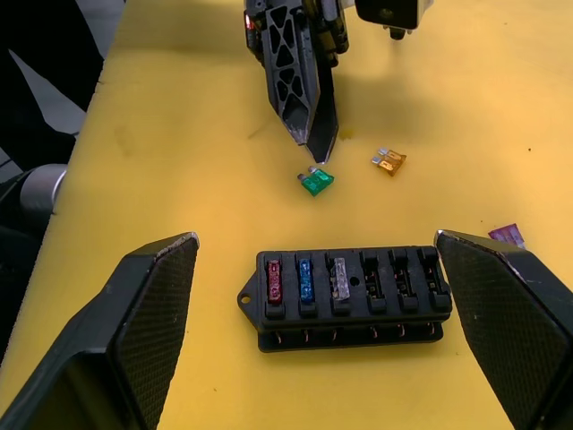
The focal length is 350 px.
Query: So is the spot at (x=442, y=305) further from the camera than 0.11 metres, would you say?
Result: yes
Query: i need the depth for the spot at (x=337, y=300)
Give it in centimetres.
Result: around 16.4 centimetres
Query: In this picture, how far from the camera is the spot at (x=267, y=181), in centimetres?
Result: around 22.4 centimetres
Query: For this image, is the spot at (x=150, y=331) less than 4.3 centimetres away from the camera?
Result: no
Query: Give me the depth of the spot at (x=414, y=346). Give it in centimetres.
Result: around 18.4 centimetres
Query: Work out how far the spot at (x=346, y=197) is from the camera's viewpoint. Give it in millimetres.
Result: around 223 millimetres
